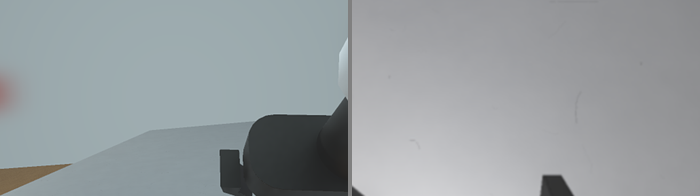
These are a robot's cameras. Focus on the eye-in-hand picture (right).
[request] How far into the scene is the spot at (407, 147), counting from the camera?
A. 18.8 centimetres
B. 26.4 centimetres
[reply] B. 26.4 centimetres
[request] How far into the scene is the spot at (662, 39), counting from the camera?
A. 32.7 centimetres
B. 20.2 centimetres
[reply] A. 32.7 centimetres
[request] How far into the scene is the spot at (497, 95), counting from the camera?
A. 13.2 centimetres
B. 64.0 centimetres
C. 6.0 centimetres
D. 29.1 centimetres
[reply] D. 29.1 centimetres
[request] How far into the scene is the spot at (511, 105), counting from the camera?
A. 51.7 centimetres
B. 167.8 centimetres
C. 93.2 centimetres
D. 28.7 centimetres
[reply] D. 28.7 centimetres
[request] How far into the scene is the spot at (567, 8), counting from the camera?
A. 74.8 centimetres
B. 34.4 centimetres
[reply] B. 34.4 centimetres
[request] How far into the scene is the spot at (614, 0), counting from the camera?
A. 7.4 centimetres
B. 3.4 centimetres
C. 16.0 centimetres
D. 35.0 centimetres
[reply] D. 35.0 centimetres
